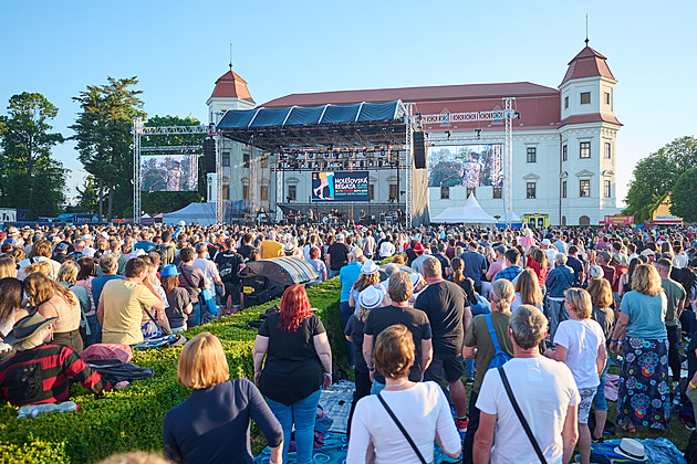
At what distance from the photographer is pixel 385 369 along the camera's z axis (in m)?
2.33

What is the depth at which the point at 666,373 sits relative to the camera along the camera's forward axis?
497cm

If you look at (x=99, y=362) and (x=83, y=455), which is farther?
(x=99, y=362)

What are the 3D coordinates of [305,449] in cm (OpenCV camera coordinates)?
(-36, 186, 376)

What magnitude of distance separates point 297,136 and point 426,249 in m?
21.6

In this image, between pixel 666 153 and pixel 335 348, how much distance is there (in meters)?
72.2

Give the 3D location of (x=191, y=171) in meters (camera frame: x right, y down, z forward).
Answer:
(-13.76, -5.30, 38.66)

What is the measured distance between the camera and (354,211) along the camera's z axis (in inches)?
1425

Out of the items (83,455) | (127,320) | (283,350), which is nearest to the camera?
(83,455)

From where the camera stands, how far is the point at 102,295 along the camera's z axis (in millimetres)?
4629

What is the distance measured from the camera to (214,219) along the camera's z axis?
1486 inches

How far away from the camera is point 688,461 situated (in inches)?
147

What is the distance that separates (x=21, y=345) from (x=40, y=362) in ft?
0.61

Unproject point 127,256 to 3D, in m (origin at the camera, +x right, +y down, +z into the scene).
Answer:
(-4.06, 0.46, 8.09)

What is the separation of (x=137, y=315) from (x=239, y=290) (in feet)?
14.5

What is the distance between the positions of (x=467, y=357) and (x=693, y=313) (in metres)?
5.51

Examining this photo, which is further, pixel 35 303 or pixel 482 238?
pixel 482 238

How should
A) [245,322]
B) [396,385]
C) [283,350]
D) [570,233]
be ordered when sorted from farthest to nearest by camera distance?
1. [570,233]
2. [245,322]
3. [283,350]
4. [396,385]

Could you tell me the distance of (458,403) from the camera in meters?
5.00

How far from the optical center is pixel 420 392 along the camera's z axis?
91.1 inches

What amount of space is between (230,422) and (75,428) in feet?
3.89

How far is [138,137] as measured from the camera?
109 ft

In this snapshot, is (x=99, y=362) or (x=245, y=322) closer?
(x=99, y=362)
